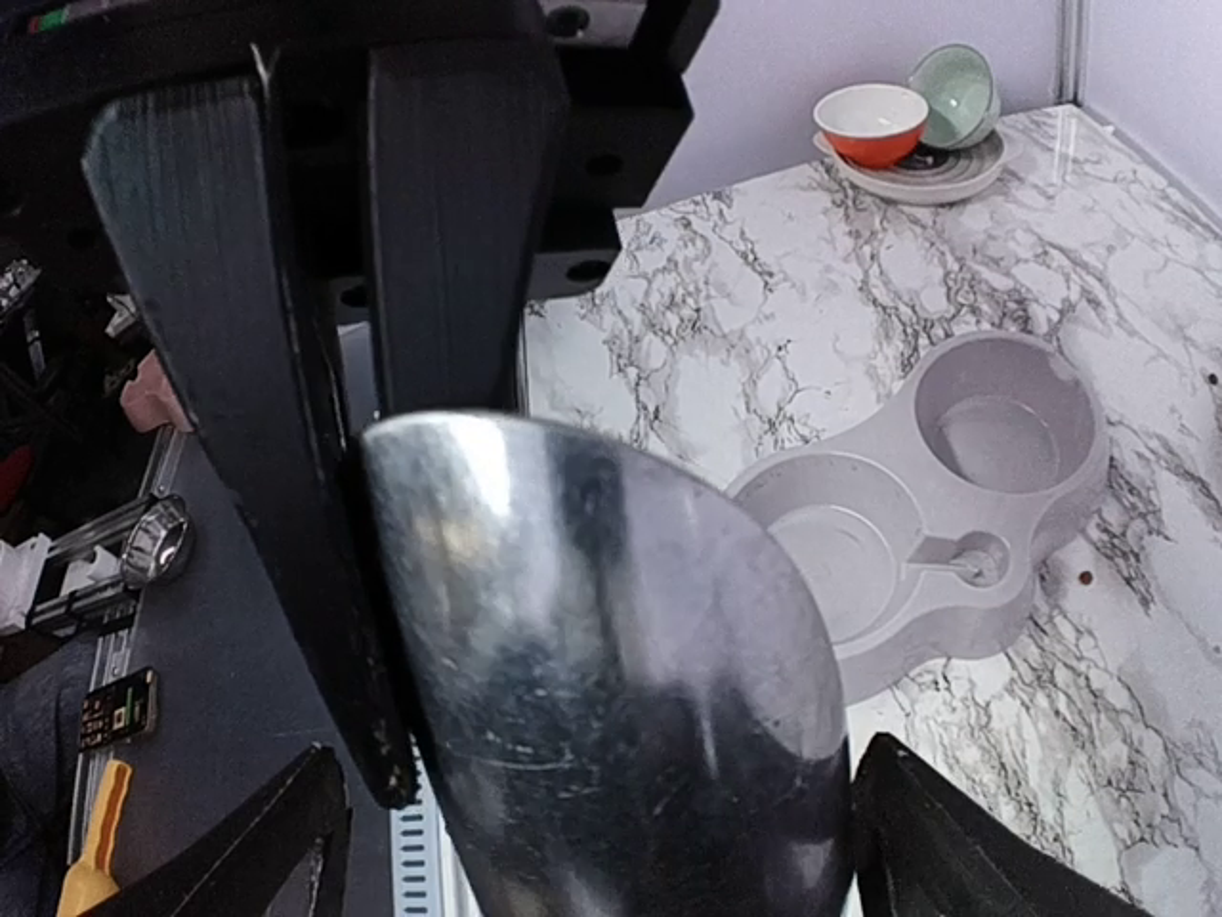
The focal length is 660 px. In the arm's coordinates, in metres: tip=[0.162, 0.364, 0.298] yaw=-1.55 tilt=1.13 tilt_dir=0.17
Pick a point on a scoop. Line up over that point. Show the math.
Scoop: at (611, 667)
Where the gripper would land: (601, 787)
Error right in the image ~ 0.015 m
Error up in the image ~ 0.004 m
Image right, in the arm's axes = (cos(yaw), sin(yaw)) = (cos(-1.55), sin(-1.55)) = (0.021, -1.000)
Image up, in the arm's axes = (-sin(yaw), cos(yaw)) = (1.000, 0.021)
Move = error right * image right + error up * image up = 0.015 * (0.021, -1.000) + 0.004 * (1.000, 0.021) = (0.004, -0.015) m
Goal = tip + move = (0.162, 0.364) + (0.004, -0.015) = (0.166, 0.349) m
Distance to move = sqrt(0.004**2 + (-0.015)**2) = 0.016 m
Lined up before the move (within 0.02 m)? 0.016 < 0.02, so yes
